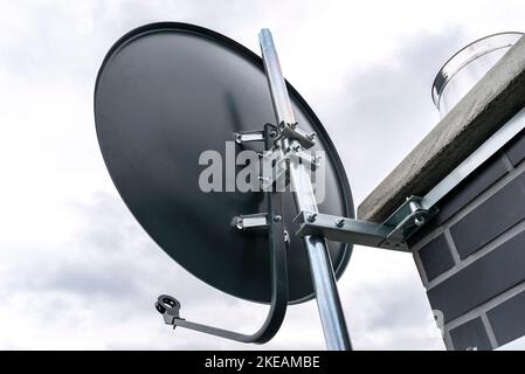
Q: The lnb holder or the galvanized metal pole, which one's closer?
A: The galvanized metal pole.
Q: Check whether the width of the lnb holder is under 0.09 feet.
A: No.
